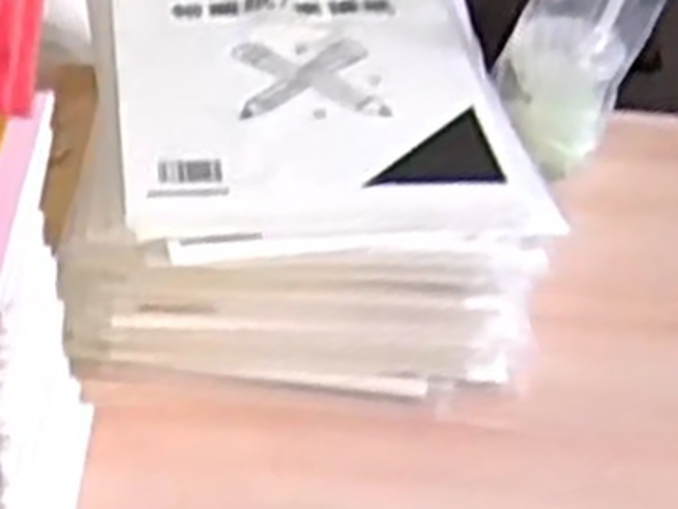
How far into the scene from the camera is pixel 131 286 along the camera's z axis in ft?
3.223

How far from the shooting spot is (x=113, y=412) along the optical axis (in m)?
0.993

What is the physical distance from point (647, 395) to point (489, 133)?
231 mm

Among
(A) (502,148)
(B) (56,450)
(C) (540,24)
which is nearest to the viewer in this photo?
(B) (56,450)

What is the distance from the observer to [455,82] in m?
1.136

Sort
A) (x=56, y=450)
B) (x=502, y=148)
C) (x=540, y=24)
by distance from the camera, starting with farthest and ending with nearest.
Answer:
(x=540, y=24)
(x=502, y=148)
(x=56, y=450)

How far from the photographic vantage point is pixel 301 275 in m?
0.998

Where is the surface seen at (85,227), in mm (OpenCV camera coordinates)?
(-178, -19, 977)

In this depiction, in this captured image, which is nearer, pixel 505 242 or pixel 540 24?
pixel 505 242

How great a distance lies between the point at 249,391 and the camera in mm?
1005

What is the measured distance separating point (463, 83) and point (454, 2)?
169 mm

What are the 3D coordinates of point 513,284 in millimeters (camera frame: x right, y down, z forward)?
(124, 22, 1019)

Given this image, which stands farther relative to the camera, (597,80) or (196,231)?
(597,80)

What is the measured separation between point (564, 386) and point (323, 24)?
378 mm

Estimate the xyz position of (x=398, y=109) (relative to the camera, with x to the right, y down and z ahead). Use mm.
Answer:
(46, -112, 1095)

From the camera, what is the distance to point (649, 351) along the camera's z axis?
1.068 metres

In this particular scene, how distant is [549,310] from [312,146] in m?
0.223

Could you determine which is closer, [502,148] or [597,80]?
[502,148]

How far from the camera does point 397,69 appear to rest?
1.141 metres

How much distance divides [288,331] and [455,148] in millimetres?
192

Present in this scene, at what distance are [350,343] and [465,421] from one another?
98 mm

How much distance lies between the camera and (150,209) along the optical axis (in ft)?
3.197

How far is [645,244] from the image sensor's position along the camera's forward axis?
3.852ft
